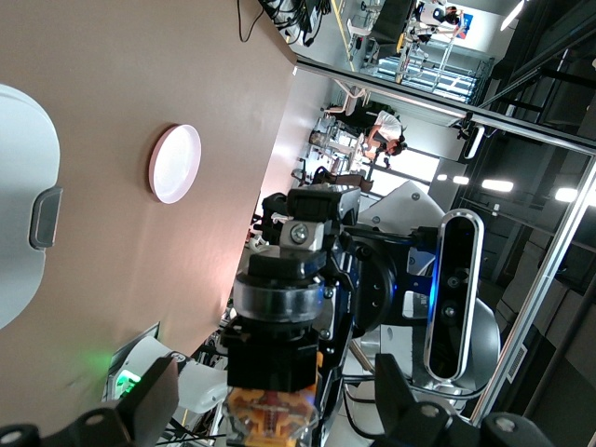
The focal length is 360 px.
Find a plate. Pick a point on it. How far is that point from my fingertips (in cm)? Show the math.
Where the fingertips would meet: pixel (278, 363), depth ≈ 16.4 cm
Plate: pixel (174, 163), depth ≈ 81.6 cm
Forward = object depth - fingertip depth = 81.6 - 16.4 = 65.2 cm
Right of the fingertips ≈ -27.6 cm
Down from the fingertips ≈ -20.8 cm
Straight-line distance = sqrt(forward^2 + right^2 + down^2) = sqrt(65.2^2 + (-27.6)^2 + (-20.8)^2) = 73.8 cm
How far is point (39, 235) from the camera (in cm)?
36.0
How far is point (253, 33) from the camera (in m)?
0.986
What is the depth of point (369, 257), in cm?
24.9
